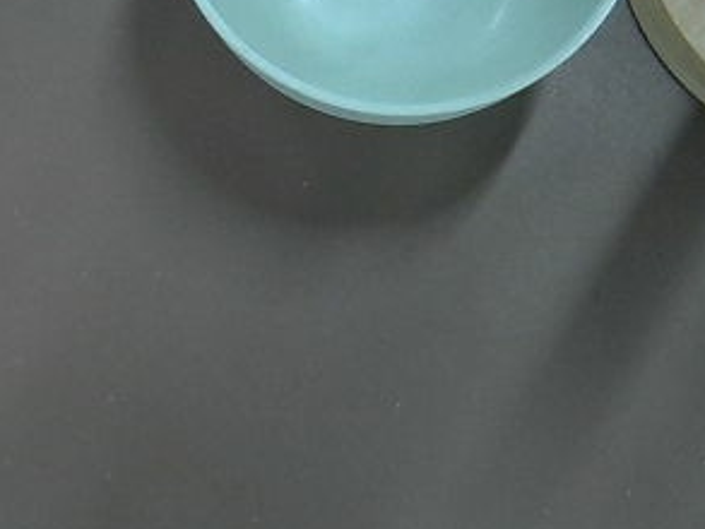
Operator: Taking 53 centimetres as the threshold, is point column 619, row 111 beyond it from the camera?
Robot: Nope.
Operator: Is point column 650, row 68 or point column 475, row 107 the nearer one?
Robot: point column 475, row 107
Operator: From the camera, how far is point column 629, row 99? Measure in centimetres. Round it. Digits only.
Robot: 37
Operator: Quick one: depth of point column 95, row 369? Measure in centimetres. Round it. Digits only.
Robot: 35
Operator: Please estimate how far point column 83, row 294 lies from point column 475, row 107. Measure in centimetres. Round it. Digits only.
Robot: 14
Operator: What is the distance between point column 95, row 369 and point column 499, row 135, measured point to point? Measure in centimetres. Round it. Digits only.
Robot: 15
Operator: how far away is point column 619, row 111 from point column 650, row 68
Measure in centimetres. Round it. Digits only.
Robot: 2
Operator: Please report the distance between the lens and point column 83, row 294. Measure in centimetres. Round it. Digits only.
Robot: 35
